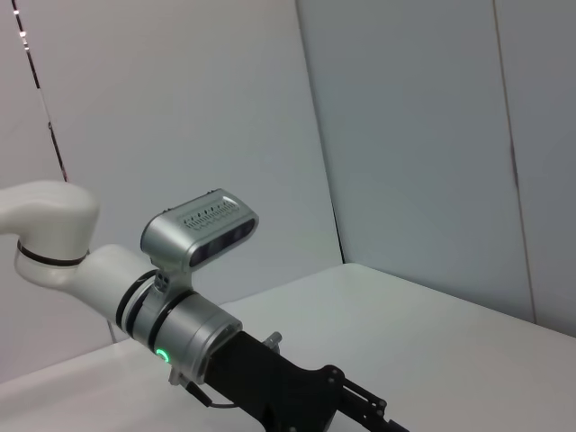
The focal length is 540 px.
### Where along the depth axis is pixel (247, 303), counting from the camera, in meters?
0.872 meters

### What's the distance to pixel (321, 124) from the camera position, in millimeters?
923 millimeters

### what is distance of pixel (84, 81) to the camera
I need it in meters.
0.767 meters

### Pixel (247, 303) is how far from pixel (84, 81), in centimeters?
40.8 centimeters

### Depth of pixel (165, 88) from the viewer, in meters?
0.813 meters

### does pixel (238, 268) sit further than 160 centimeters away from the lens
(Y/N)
N

